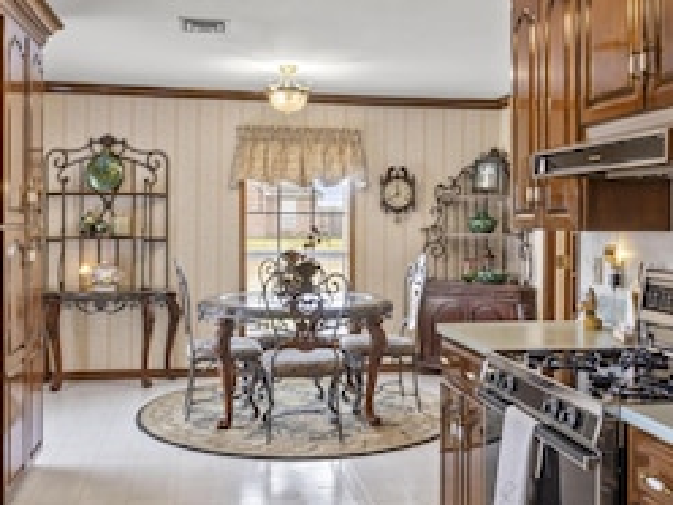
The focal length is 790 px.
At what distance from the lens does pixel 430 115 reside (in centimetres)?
704

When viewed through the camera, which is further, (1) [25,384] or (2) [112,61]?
(2) [112,61]

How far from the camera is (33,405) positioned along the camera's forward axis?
432 centimetres

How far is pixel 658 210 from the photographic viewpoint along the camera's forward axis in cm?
278

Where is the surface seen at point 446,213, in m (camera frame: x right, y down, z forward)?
(0.99, -0.36, 7.04)

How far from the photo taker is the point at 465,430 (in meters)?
2.98

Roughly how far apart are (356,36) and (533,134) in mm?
1706

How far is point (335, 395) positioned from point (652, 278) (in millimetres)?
2575

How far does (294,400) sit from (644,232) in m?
3.51

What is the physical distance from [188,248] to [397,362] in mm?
2009

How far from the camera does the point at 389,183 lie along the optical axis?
6.94 meters

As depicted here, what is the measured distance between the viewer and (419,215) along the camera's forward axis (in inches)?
277

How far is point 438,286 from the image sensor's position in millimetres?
6471

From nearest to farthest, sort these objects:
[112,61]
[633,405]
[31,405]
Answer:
[633,405], [31,405], [112,61]

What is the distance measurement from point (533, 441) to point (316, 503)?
185cm

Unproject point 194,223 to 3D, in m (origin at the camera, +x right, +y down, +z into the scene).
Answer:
(-1.19, -0.24, 6.62)

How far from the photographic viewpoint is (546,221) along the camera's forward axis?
303cm

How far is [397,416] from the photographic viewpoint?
5366 millimetres

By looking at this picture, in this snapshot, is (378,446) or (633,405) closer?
(633,405)

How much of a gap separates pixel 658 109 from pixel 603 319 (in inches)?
42.3

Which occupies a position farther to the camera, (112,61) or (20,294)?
(112,61)

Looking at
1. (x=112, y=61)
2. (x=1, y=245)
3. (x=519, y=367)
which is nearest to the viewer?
(x=519, y=367)

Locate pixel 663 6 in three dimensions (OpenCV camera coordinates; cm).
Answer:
(97, -73, 230)
